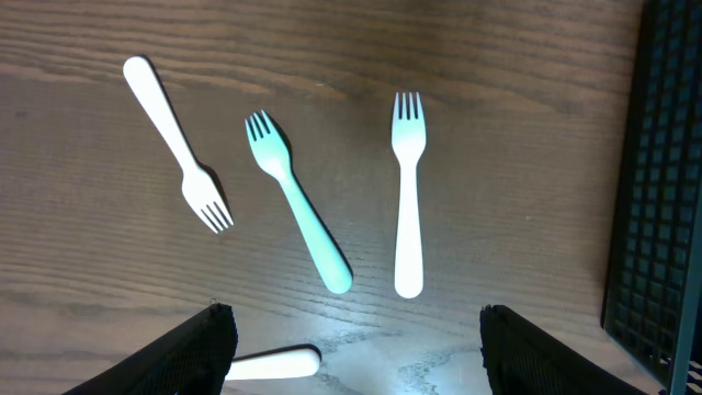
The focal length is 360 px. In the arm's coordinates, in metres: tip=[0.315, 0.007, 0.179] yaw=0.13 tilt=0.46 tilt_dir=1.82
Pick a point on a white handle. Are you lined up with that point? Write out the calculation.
White handle: at (139, 75)
Where the gripper would land: (366, 239)
Error right in the picture ≈ -0.187 m
Error up in the picture ≈ 0.132 m
Picture right, in the arm's axes = (cos(yaw), sin(yaw)) = (cos(0.13), sin(0.13)) = (0.992, 0.130)
Picture up, in the arm's axes = (-sin(yaw), cos(yaw)) = (-0.130, 0.992)
Move = error right · picture right + error up · picture up = -0.187 · (0.992, 0.130) + 0.132 · (-0.130, 0.992) = (-0.203, 0.107) m
Target = tip + move = (0.315, 0.007) + (-0.203, 0.107) = (0.112, 0.114) m
Length of the move = √((-0.203)² + 0.107²) = 0.229 m
Lined up (within 0.02 m)? 0.229 ≥ 0.02, so no
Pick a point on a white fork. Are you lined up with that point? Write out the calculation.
White fork: at (201, 192)
Where the gripper would land: (366, 239)
Error right in the picture ≈ -0.133 m
Error up in the picture ≈ 0.037 m
Picture right, in the arm's axes = (cos(yaw), sin(yaw)) = (cos(0.13), sin(0.13)) = (0.992, 0.130)
Picture up, in the arm's axes = (-sin(yaw), cos(yaw)) = (-0.130, 0.992)
Move = error right · picture right + error up · picture up = -0.133 · (0.992, 0.130) + 0.037 · (-0.130, 0.992) = (-0.137, 0.019) m
Target = tip + move = (0.315, 0.007) + (-0.137, 0.019) = (0.178, 0.026) m
Length of the move = √((-0.137)² + 0.019²) = 0.138 m
Lined up (within 0.02 m)? 0.138 ≥ 0.02, so no
